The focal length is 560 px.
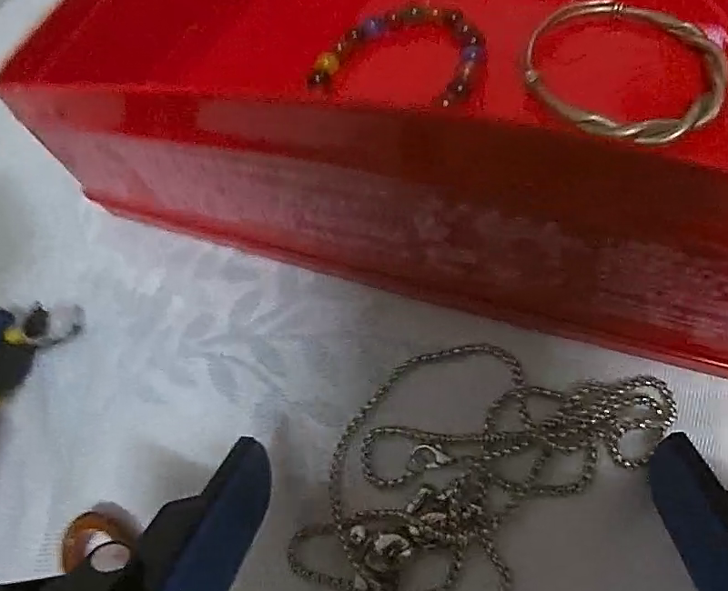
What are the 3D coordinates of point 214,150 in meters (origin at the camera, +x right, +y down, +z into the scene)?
(-0.031, -0.029, 0.109)

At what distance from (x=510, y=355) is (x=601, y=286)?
36 mm

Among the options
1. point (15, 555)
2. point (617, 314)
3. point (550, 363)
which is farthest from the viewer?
point (15, 555)

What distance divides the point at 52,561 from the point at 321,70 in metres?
0.182

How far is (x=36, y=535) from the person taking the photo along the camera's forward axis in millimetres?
144

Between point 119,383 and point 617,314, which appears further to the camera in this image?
point 119,383

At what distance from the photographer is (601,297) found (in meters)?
0.098

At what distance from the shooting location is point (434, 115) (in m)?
0.074

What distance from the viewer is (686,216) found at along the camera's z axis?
0.222 feet

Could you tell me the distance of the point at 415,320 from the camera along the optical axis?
13.7cm

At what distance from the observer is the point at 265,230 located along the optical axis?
5.41 inches

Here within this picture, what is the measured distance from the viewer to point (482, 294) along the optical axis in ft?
0.391

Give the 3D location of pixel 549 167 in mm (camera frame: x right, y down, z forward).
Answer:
(25, -18, 73)

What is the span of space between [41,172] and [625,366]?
9.69 inches

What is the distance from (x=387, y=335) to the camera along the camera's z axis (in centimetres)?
13.7

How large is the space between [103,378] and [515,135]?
0.143 metres

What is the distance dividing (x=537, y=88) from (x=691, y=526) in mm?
126

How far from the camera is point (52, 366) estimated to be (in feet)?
0.555

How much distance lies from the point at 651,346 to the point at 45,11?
0.449 m

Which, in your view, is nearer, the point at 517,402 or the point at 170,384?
the point at 517,402

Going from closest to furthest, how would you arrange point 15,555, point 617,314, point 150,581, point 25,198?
point 150,581 → point 617,314 → point 15,555 → point 25,198

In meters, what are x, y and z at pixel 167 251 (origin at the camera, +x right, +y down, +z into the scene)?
(-0.064, -0.014, 0.173)
